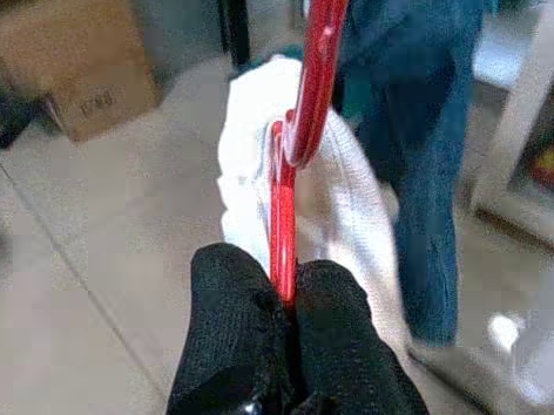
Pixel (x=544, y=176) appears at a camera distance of 111.6 cm.
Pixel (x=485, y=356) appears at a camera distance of 96.1 cm.
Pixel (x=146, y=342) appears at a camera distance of 98.9 cm.
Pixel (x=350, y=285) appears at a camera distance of 8.4 cm.
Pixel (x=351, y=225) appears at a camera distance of 13.8 cm.
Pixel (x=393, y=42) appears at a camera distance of 39.9 cm.
